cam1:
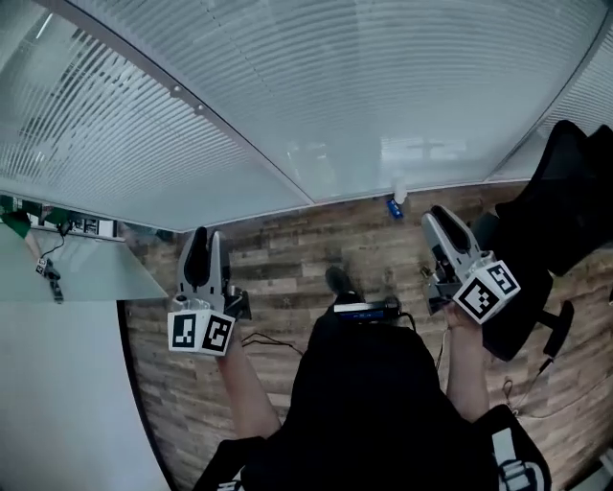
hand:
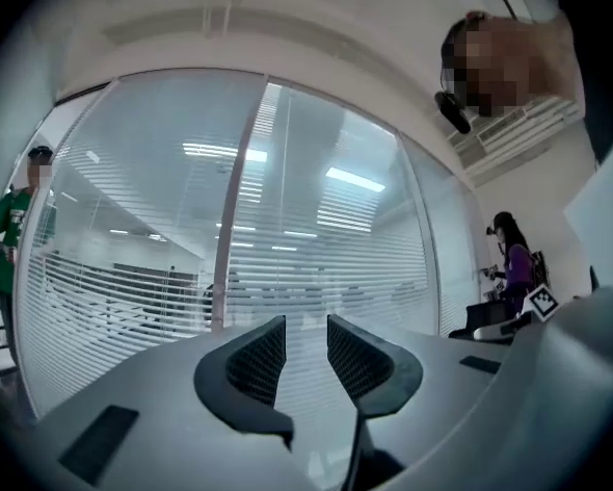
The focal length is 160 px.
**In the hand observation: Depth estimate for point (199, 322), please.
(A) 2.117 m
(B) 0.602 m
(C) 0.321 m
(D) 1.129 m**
C

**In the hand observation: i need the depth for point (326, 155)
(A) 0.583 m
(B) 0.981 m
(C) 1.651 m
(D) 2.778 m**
A

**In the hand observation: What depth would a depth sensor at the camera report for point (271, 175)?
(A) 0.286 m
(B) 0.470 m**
B

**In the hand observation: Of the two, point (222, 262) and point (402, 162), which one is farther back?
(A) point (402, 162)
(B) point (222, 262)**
A

